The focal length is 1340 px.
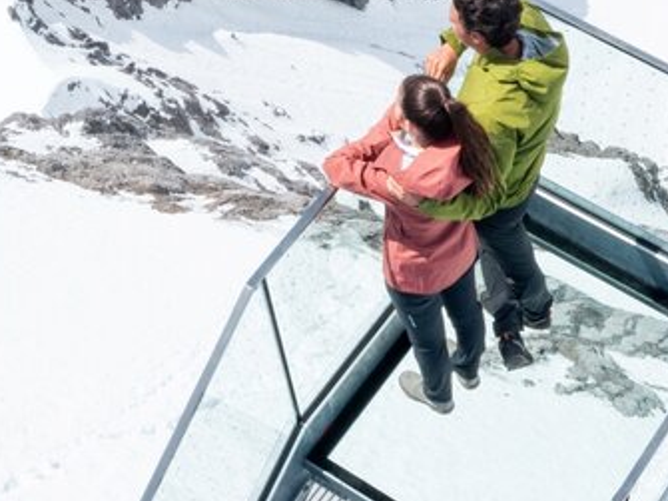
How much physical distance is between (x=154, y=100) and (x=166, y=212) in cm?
2956

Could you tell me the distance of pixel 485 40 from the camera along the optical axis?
6588 millimetres

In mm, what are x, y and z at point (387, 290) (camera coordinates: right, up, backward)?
(286, -211, -7097)

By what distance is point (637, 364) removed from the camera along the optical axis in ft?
23.6

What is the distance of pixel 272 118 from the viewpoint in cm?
5727

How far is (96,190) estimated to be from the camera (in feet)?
70.9

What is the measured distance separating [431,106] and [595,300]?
2122 millimetres

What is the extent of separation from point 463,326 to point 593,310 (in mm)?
886

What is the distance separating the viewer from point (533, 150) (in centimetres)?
681

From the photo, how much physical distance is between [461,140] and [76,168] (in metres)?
17.6

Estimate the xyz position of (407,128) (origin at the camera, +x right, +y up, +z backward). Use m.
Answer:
(0.34, 0.56, -6.20)

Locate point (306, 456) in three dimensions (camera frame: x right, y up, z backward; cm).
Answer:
(-16, -118, -772)

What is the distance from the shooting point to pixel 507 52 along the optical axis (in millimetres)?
6653

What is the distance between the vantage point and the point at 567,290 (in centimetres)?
762

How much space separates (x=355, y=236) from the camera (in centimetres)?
698

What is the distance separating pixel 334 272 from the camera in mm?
7107
